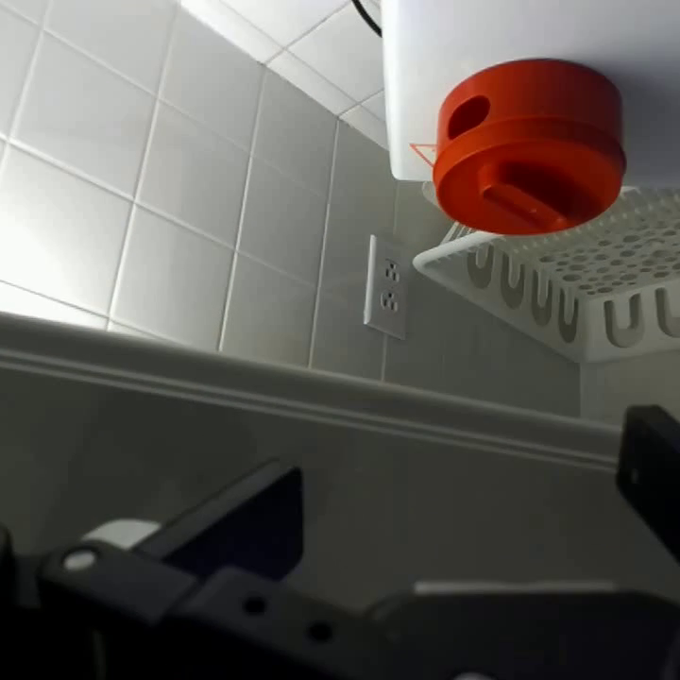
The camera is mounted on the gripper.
Question: Any idea how wide the red round plastic container is? I need it in mm. Digits only.
Answer: 112

